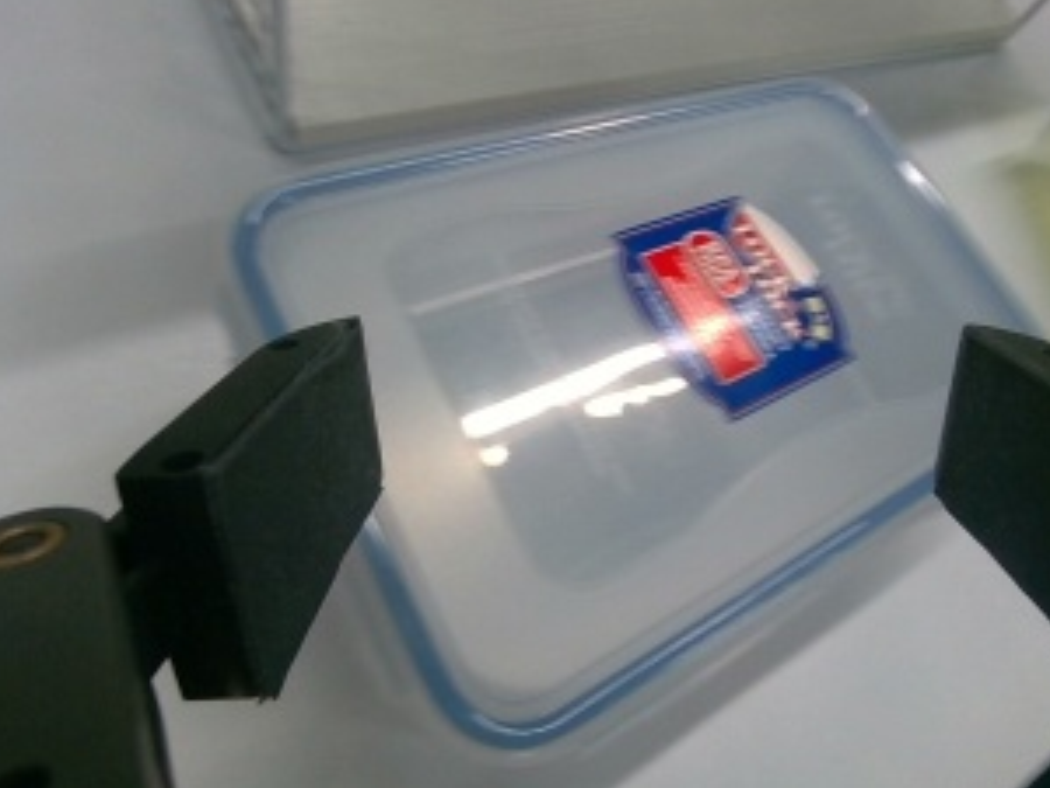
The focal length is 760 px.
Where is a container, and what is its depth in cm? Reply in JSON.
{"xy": [663, 288], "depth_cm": 17.3}
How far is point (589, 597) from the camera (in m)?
0.139
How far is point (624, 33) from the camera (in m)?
0.297
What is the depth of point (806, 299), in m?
0.188
